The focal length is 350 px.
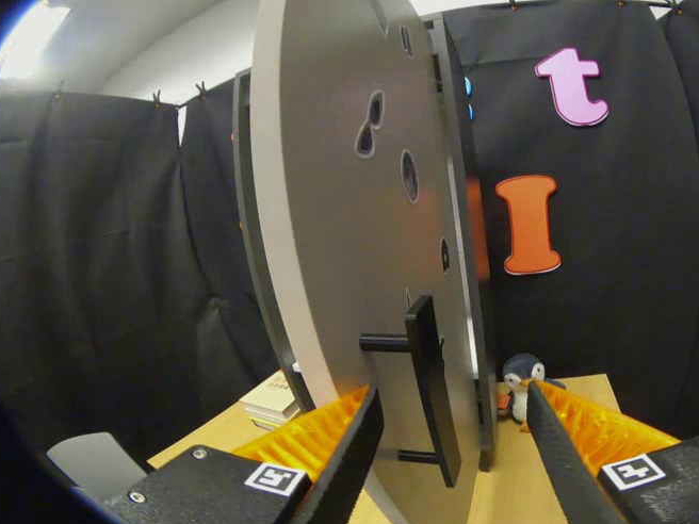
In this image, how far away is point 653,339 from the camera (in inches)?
26.05

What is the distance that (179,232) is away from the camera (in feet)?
4.081

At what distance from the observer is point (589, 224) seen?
2.312ft

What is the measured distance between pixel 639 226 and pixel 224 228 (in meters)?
1.272

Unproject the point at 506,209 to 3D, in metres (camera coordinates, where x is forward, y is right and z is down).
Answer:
(0.810, 0.393, -0.154)

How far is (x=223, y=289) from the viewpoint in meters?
1.240

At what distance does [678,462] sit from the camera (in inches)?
1.67

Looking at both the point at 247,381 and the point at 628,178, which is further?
the point at 247,381

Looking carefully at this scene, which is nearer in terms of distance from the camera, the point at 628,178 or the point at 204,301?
the point at 628,178

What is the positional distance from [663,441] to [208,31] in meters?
1.933

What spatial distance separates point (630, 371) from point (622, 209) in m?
0.545

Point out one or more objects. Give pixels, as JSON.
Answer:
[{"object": "table", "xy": [508, 507]}]

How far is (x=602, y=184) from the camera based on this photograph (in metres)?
0.668

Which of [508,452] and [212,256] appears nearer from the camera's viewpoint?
[508,452]

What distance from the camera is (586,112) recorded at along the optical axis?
646 mm

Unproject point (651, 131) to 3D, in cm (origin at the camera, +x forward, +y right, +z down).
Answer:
(56.7, 72.6, -38.2)

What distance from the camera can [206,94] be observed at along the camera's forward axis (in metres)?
1.149

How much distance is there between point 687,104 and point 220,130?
1.476 metres
